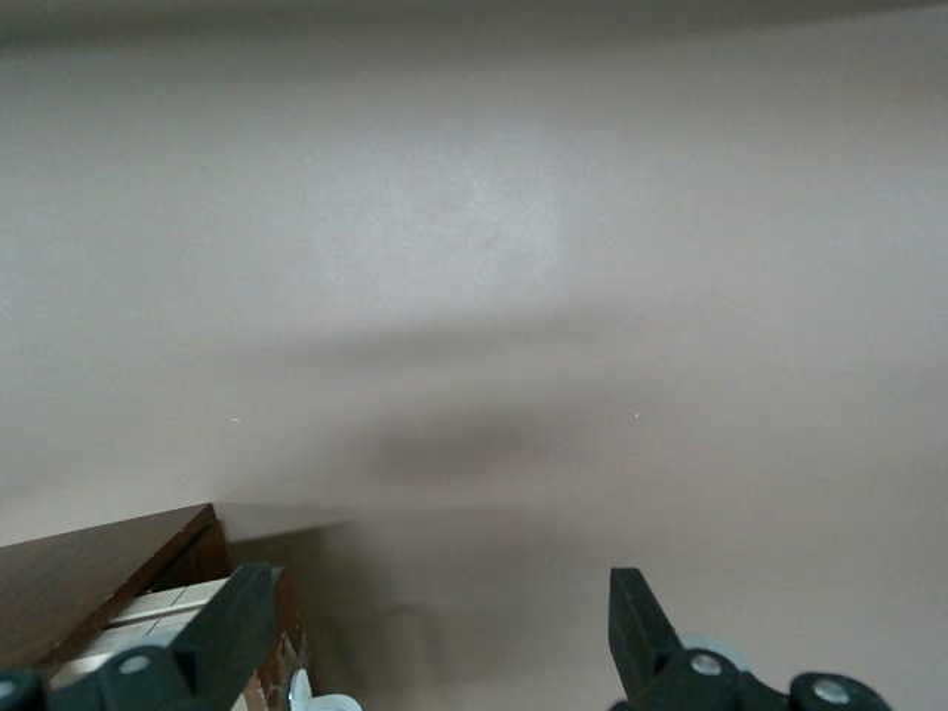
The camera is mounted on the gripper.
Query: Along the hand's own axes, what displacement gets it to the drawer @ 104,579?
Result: 231mm to the left, 122mm down, 193mm forward
